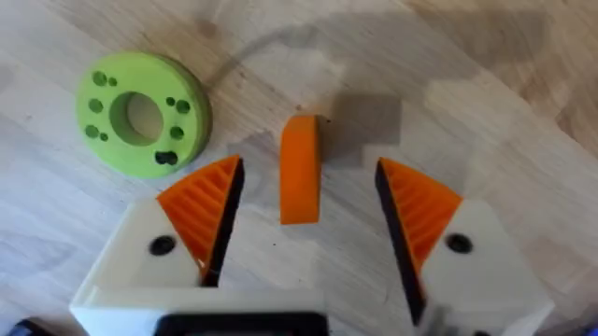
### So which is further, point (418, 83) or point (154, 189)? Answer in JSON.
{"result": "point (154, 189)"}

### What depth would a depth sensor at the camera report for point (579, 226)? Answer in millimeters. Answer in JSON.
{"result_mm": 257}

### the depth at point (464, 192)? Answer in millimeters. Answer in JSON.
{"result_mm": 254}

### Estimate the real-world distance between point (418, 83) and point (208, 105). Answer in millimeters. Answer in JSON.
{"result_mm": 147}

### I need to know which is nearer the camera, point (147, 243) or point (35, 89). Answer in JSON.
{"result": "point (147, 243)"}

